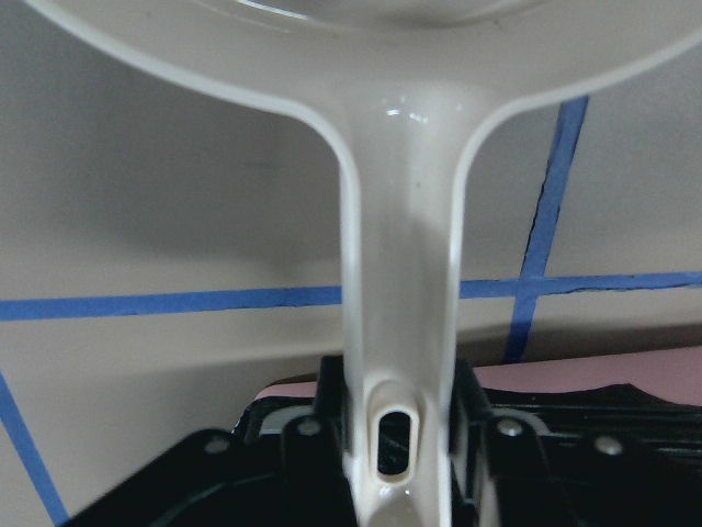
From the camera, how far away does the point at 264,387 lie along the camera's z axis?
225 millimetres

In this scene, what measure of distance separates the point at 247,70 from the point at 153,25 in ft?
0.09

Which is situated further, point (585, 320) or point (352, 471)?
point (585, 320)

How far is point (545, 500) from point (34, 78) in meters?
0.18

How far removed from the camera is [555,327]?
0.23m

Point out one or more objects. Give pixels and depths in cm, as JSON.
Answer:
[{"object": "dustpan handle", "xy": [400, 276], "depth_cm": 14.7}]

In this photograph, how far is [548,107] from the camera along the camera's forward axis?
0.598 ft

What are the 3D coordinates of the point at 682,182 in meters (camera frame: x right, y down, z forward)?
(0.131, -0.032, 0.202)

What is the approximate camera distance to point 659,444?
18.3 cm

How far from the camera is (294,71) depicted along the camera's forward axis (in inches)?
5.48

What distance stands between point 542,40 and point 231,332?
0.508 feet

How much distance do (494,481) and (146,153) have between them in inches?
5.89

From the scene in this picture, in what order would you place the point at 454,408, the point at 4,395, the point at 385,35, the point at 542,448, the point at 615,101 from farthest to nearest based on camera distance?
the point at 4,395 > the point at 615,101 > the point at 385,35 > the point at 454,408 > the point at 542,448

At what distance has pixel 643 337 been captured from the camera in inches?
9.30

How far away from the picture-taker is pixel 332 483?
86mm

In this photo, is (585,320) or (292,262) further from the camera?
(585,320)

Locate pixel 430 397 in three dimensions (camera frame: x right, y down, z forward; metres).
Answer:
(0.021, 0.038, 0.143)

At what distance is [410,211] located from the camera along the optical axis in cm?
14.4
